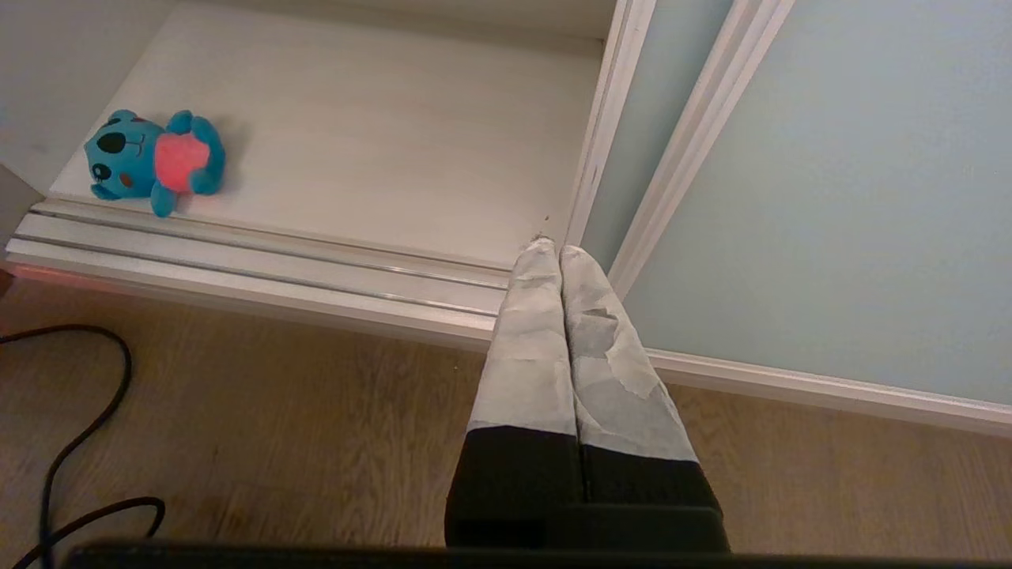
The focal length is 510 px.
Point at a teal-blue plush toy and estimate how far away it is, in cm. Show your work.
Location: (156, 163)
Edge pixels: (153, 211), (154, 123)
Size in pixels = sqrt((154 - 153)^2 + (211 - 123)^2) = 88 px
Real size: about 11.9 cm
Distance = focal length * real size / size in pixels = 510 * 11.9 / 88 = 69.0 cm
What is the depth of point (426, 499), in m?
0.644
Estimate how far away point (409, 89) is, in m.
0.829
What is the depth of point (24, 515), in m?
0.612
